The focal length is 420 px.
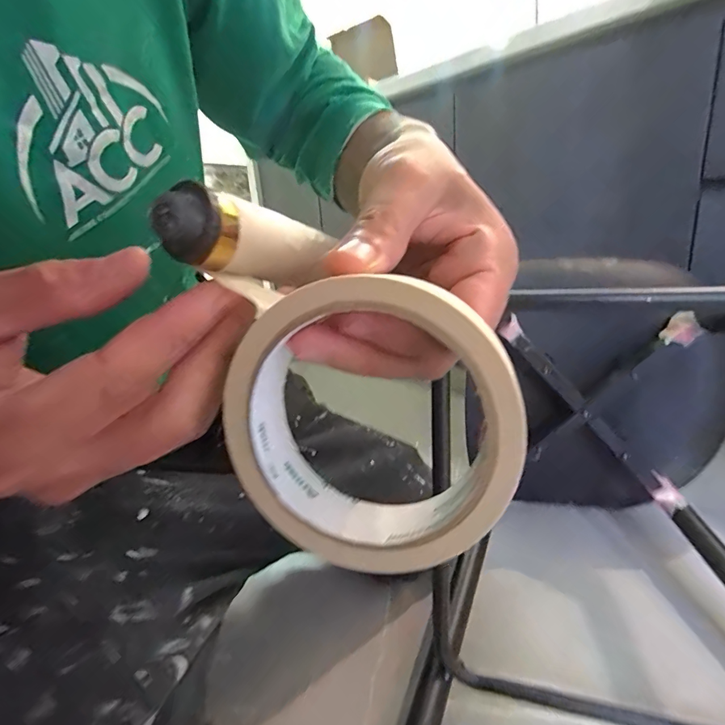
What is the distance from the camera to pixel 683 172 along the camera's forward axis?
2.737ft

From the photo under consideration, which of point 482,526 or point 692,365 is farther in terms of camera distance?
point 692,365

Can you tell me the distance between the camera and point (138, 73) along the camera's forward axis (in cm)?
21.1

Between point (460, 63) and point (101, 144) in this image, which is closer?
point (101, 144)

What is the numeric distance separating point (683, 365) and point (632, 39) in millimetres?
665

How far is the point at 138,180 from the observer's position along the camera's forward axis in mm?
228

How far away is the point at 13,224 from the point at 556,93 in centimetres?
116.9

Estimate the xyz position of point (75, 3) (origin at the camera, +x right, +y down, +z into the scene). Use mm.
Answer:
(-120, -150, 177)

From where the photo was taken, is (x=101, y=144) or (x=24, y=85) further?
(x=101, y=144)

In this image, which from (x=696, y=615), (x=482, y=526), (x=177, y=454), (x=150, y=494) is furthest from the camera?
(x=696, y=615)

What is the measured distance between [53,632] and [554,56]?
4.228 feet

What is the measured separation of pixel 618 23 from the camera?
0.89m

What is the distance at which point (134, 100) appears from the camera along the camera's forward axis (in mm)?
213

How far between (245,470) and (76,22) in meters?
0.20

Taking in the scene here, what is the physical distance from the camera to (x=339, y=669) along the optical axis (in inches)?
20.45

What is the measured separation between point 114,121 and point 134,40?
3.9 cm

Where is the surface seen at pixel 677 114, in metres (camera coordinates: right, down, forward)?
(0.596, -0.468, 0.800)

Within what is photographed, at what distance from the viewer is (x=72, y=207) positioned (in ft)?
0.67

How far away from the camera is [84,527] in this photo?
0.21 meters

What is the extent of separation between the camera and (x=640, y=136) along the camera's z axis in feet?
2.88

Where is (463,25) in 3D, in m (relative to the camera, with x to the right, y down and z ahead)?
(0.303, -1.013, 1.273)

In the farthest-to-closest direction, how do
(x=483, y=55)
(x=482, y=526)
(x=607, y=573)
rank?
(x=483, y=55), (x=607, y=573), (x=482, y=526)

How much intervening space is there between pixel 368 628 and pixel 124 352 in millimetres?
562
